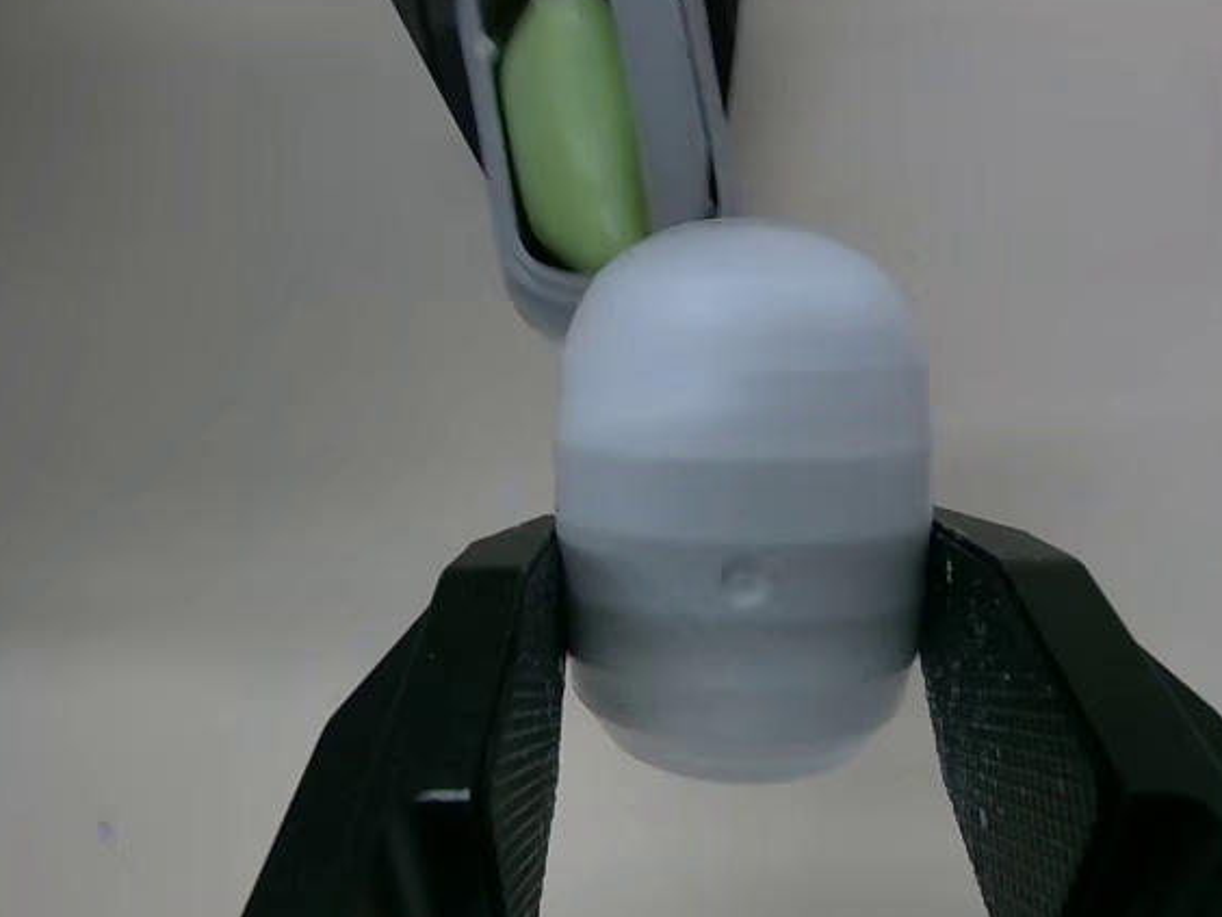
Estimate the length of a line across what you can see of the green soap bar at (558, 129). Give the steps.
Physical size ≈ 2.0 cm
Edges: (507, 138), (631, 117)
Size in pixels = √((631 - 507)² + (138 - 117)²) = 126 px
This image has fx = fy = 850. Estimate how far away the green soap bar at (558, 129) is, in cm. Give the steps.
Depth = focal length · physical size / size in pixels = 850 · 2.0 / 126 = 13.5 cm
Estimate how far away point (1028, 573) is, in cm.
7.2
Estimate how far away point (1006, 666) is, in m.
0.071
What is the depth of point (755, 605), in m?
0.083
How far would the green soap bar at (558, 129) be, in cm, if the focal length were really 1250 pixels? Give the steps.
Depth = focal length · physical size / size in pixels = 1250 · 2.0 / 126 = 19.8 cm
